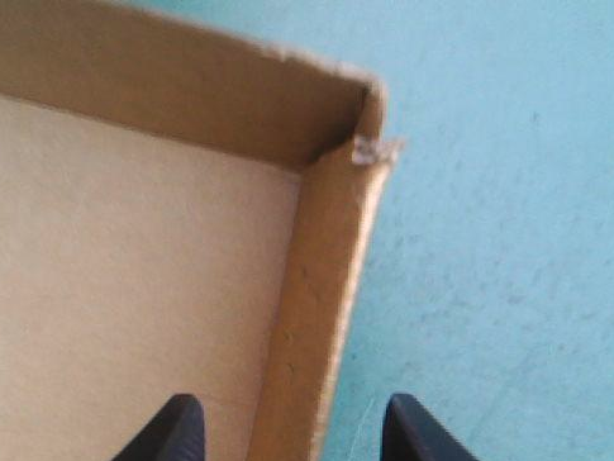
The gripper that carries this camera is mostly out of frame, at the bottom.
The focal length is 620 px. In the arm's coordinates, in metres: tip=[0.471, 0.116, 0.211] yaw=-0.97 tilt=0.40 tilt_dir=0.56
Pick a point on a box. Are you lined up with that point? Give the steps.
Box: at (127, 195)
Spot straight below the gripper: (280, 373)
Error right in the picture ≈ -0.059 m
Error up in the picture ≈ 0.066 m
Picture right, in the arm's axes = (cos(yaw), sin(yaw)) = (cos(-0.97), sin(-0.97)) = (0.565, -0.825)
Picture up, in the arm's axes = (-sin(yaw), cos(yaw)) = (0.825, 0.565)
Move = error right × picture right + error up × picture up = -0.059 × (0.565, -0.825) + 0.066 × (0.825, 0.565) = (0.021, 0.086) m
Target = tip + move = (0.471, 0.116) + (0.021, 0.086) = (0.492, 0.202) m
Distance to move = √(0.021² + 0.086²) = 0.089 m
Lined up (within 0.02 m)? 0.089 ≥ 0.02, so no
